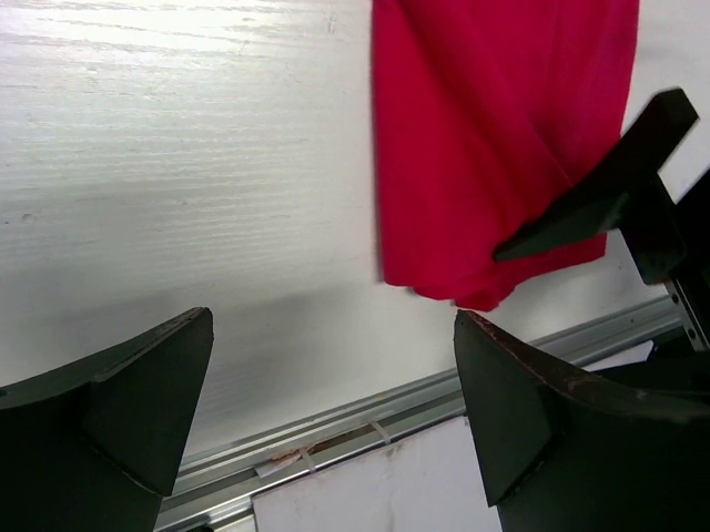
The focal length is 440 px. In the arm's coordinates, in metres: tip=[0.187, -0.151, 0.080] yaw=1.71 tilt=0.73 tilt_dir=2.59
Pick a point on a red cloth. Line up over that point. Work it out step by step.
Red cloth: pixel (501, 94)
Where the gripper would land: (264, 261)
Offset right in the picture ≈ 0.118 m
Offset up in the picture ≈ 0.075 m
Picture right, in the arm's axes = (cos(yaw), sin(yaw)) = (cos(1.71), sin(1.71)) = (-0.139, 0.990)
Picture up, in the arm's axes = (-sin(yaw), cos(yaw)) = (-0.990, -0.139)
Move = offset right × picture right + offset up × picture up = 0.118 × (-0.139, 0.990) + 0.075 × (-0.990, -0.139) = (-0.091, 0.106) m
Goal = tip + move = (0.187, -0.151) + (-0.091, 0.106) = (0.096, -0.045) m
Distance to move = √((-0.091)² + 0.106²) = 0.140 m
Lined up before moving (within 0.02 m)? 0.140 ≥ 0.02, so no
